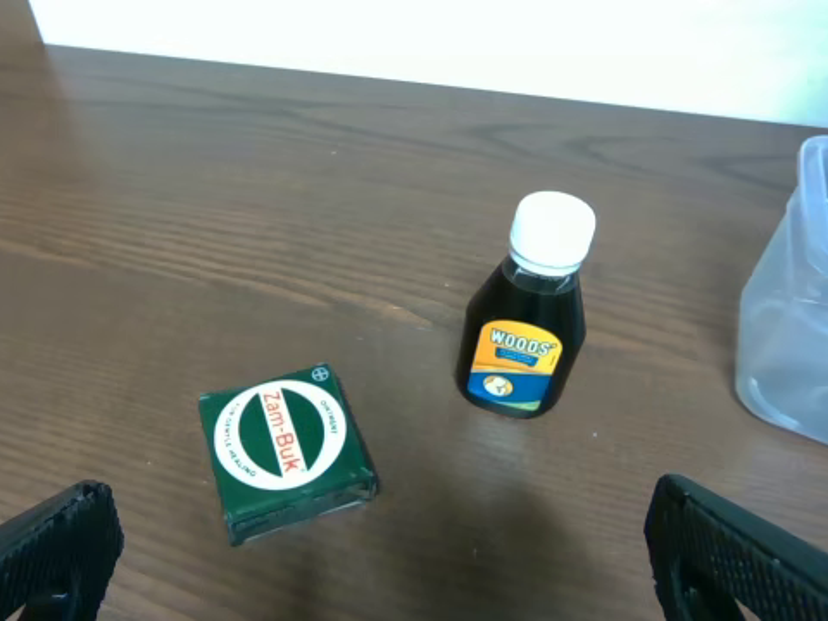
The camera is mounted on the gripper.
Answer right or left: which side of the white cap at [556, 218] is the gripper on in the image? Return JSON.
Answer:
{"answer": "left"}
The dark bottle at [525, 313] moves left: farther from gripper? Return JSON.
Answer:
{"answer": false}
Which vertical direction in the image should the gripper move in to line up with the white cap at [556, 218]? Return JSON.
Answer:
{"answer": "up"}
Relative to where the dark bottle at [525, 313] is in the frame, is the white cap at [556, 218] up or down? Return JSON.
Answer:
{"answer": "up"}
